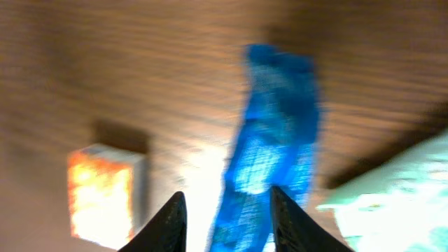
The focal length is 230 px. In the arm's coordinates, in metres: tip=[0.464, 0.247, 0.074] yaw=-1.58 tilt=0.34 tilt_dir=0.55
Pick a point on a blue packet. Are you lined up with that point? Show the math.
Blue packet: pixel (273, 158)
Where the gripper would land: (242, 155)
Error right in the picture ≈ 0.022 m
Error up in the picture ≈ 0.011 m
Picture right, in the arm's axes = (cos(yaw), sin(yaw)) = (cos(-1.58), sin(-1.58)) = (-0.009, -1.000)
Picture up, in the arm's axes = (-sin(yaw), cos(yaw)) = (1.000, -0.009)
Move = error right · picture right + error up · picture up = 0.022 · (-0.009, -1.000) + 0.011 · (1.000, -0.009) = (0.011, -0.022) m
New position = tip + move = (0.464, 0.247) + (0.011, -0.022) = (0.475, 0.225) m
Length of the move = √(0.011² + (-0.022)²) = 0.025 m
Lined up (within 0.02 m)? 0.025 ≥ 0.02, so no
